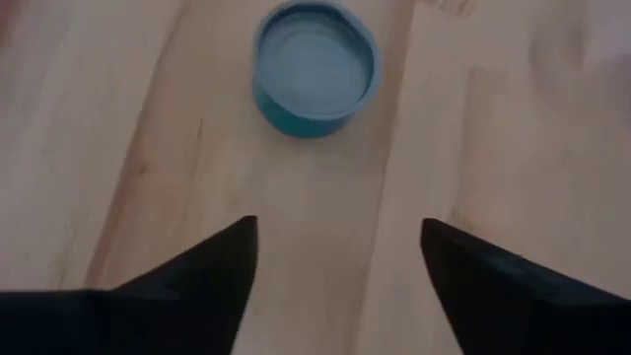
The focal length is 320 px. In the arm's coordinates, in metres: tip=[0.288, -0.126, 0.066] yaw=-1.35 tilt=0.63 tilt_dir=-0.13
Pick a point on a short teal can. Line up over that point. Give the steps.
Short teal can: pixel (316, 53)
Going straight down, the gripper lands at: (304, 245)
Gap right in the picture ≈ 0.000 m
Gap up in the picture ≈ 0.100 m
Picture right, in the arm's axes = (cos(yaw), sin(yaw)) = (cos(-1.35), sin(-1.35)) = (0.219, -0.976)
Picture up, in the arm's axes = (-sin(yaw), cos(yaw)) = (0.976, 0.219)
Move = gap right × picture right + gap up × picture up = 0.000 × (0.219, -0.976) + 0.100 × (0.976, 0.219) = (0.098, 0.022) m
New position = tip + move = (0.288, -0.126) + (0.098, 0.022) = (0.386, -0.104) m
Length of the move = √(0.098² + 0.022²) = 0.100 m
Already lined up (within 0.02 m)? 0.100 ≥ 0.02, so no
